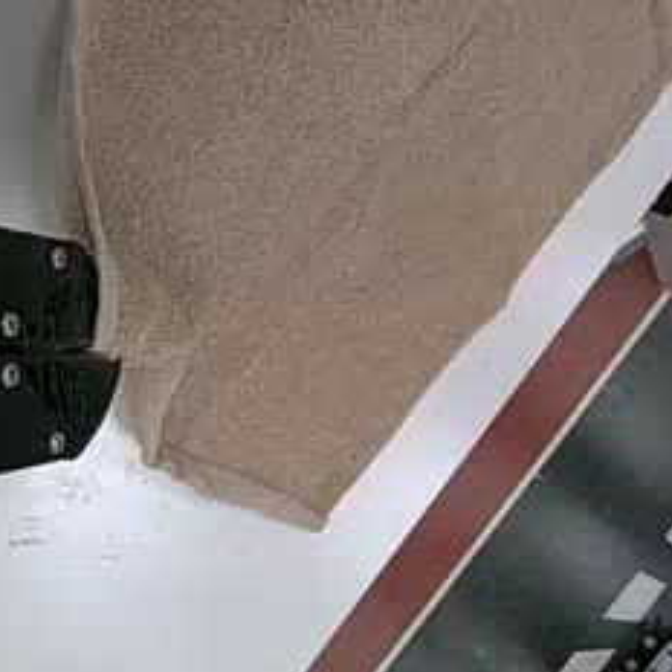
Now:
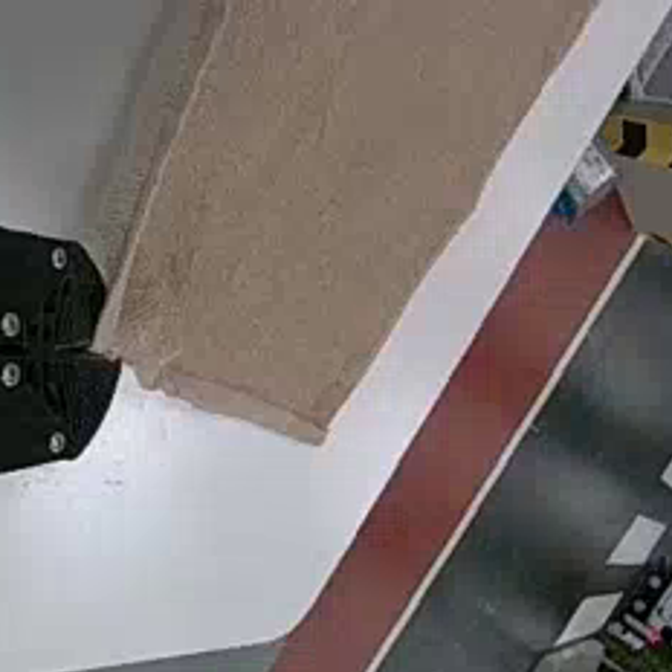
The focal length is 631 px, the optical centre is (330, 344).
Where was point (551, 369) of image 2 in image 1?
[563, 420]
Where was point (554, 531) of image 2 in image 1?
[551, 582]
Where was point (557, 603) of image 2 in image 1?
[548, 655]
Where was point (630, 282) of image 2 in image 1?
[651, 338]
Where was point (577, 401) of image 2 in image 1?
[585, 453]
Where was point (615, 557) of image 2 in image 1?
[611, 613]
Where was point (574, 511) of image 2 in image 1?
[574, 563]
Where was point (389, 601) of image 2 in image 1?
[377, 639]
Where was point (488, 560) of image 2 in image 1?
[481, 606]
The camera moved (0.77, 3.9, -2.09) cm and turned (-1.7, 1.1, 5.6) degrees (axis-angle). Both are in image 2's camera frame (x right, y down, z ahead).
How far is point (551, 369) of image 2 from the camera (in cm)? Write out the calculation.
Same point in image 1: (563, 420)
Lens distortion: small
Without the rotation = (563, 420) rotated by (1.7, -1.1, -5.6) degrees = (554, 378)
Shift in y = 378 - 369 = 9 px, too small to triangulate
Depth by eye ~ 285.3 cm
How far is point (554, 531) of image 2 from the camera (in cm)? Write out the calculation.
Same point in image 1: (551, 582)
Lens distortion: small
Without the rotation = (551, 582) rotated by (1.7, -1.1, -5.6) degrees = (556, 538)
Shift in y = 538 - 531 = 7 px, too small to triangulate
Depth by eye ~ 410.3 cm
